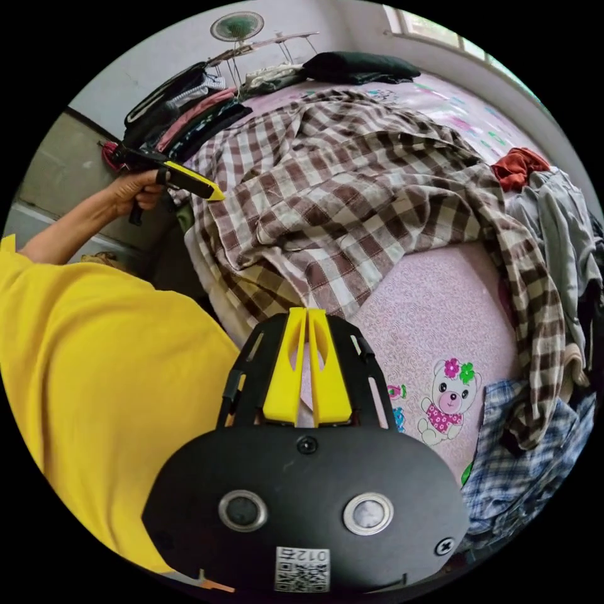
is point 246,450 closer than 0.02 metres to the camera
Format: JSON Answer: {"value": false}
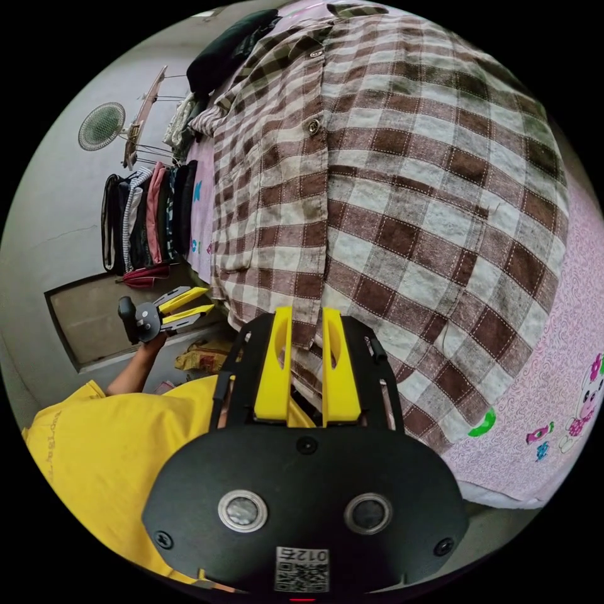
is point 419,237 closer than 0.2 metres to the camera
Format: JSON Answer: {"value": true}
